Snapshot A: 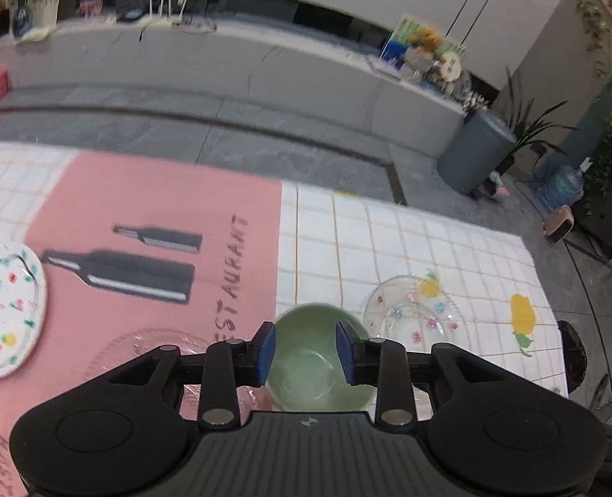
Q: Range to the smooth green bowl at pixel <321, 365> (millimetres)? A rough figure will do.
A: about 254 mm
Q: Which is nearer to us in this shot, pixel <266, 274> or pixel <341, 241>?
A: pixel <266, 274>
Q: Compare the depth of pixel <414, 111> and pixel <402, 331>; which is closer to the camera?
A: pixel <402, 331>
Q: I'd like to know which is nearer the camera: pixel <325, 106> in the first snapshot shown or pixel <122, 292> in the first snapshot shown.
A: pixel <122, 292> in the first snapshot shown
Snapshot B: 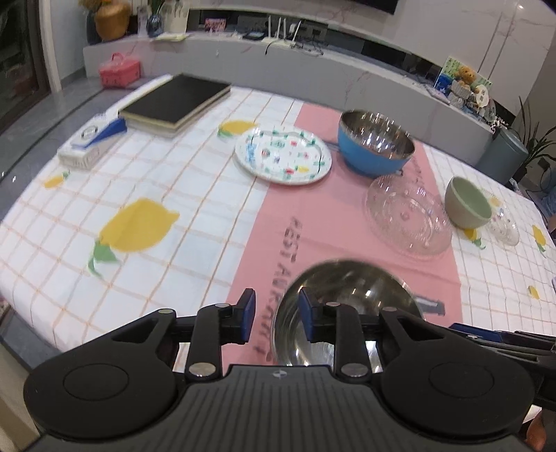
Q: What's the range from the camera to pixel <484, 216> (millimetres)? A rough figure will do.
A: about 345 mm
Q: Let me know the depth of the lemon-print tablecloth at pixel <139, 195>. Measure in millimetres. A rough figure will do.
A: about 319 mm
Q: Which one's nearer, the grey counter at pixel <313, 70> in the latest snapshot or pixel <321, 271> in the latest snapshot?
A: pixel <321, 271> in the latest snapshot
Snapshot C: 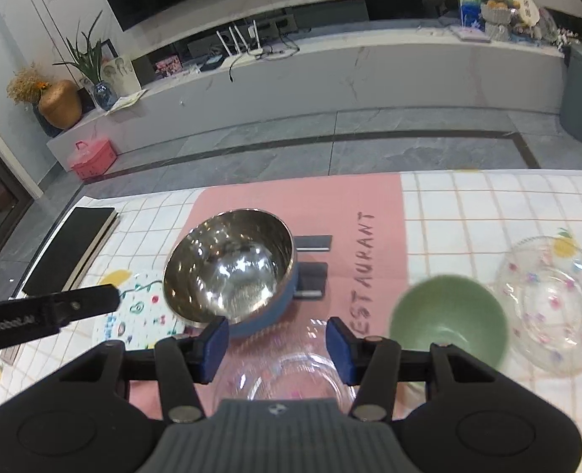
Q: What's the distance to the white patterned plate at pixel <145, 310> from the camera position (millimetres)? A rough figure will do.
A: about 345 mm
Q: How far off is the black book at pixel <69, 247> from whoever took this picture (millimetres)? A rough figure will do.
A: about 454 mm
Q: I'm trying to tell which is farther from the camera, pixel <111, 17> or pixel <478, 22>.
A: pixel <111, 17>
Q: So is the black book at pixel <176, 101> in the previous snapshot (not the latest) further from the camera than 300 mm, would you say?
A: yes
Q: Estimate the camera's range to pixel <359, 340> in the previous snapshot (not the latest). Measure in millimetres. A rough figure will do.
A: about 75 mm
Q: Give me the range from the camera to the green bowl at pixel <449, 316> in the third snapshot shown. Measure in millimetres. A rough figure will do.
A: about 234 mm
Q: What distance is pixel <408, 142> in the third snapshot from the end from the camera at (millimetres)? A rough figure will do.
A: about 1405 mm
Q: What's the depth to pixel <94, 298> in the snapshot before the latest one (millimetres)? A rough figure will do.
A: about 226 mm
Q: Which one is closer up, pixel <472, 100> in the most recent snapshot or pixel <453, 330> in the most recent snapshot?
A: pixel <453, 330> in the most recent snapshot
